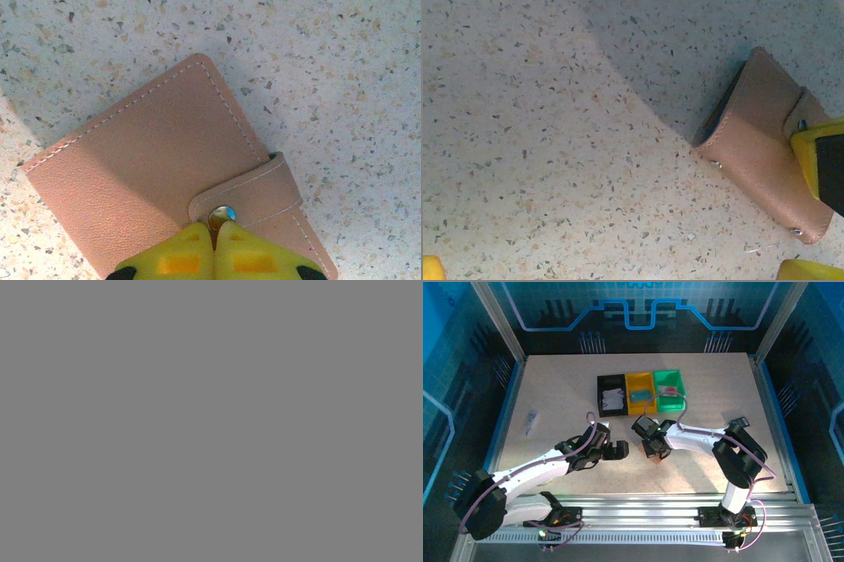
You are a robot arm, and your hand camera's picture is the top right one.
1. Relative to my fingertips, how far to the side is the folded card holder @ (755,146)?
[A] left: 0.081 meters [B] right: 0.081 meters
[B] right: 0.081 meters
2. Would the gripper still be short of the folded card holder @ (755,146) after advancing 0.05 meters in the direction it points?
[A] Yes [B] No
[A] Yes
